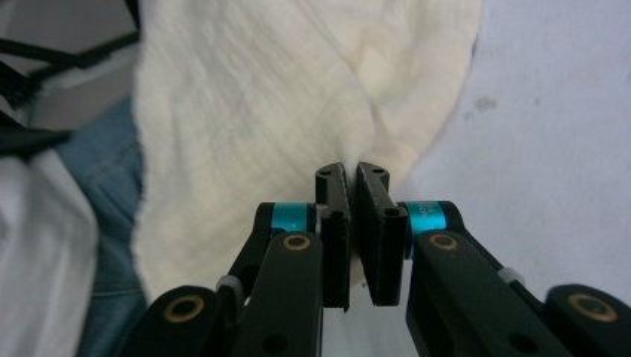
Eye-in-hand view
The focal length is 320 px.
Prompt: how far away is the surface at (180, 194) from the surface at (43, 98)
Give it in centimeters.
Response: 147 centimeters.

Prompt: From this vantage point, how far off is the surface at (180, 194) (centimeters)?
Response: 18 centimeters.

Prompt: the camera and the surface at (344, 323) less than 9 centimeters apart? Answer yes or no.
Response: No.

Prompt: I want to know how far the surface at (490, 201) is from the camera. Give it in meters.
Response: 0.13 meters.

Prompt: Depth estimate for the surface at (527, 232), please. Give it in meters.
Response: 0.12 meters.

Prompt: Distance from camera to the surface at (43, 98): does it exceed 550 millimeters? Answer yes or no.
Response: Yes.

